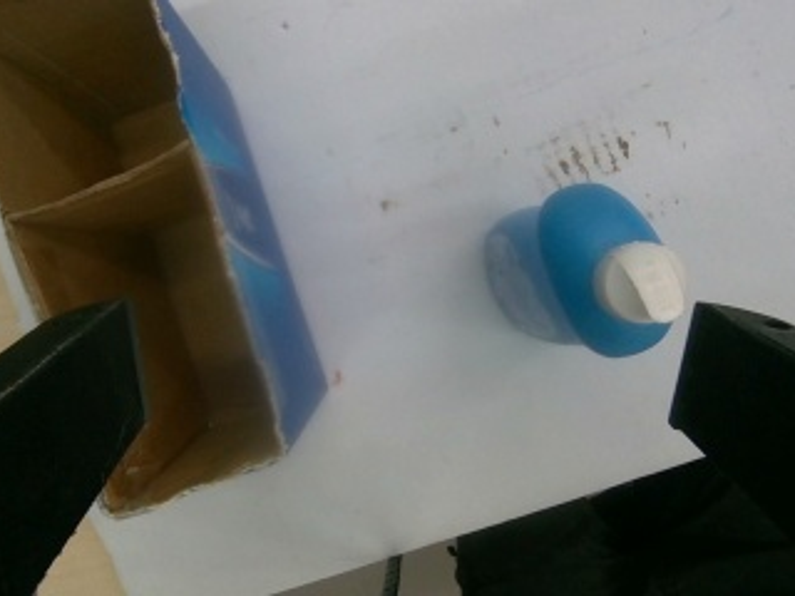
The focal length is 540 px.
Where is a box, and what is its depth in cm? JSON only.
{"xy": [75, 217], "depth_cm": 28.2}
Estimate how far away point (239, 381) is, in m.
0.409
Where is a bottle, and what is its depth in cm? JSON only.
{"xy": [585, 271], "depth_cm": 23.2}
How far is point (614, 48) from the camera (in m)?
0.394
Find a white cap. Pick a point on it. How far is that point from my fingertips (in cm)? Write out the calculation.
Where the fingertips would meet: pixel (399, 334), depth ≈ 11.4 cm
White cap: pixel (639, 274), depth ≈ 20.9 cm
Forward = object depth − fingertip depth = 20.9 − 11.4 = 9.5 cm
Right of the fingertips ≈ 10.2 cm
Down from the fingertips ≈ -1.7 cm
Total distance = √(forward² + right² + down²) = √(9.5² + 10.2² + (-1.7)²) = 14.0 cm
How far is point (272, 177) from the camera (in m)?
0.411
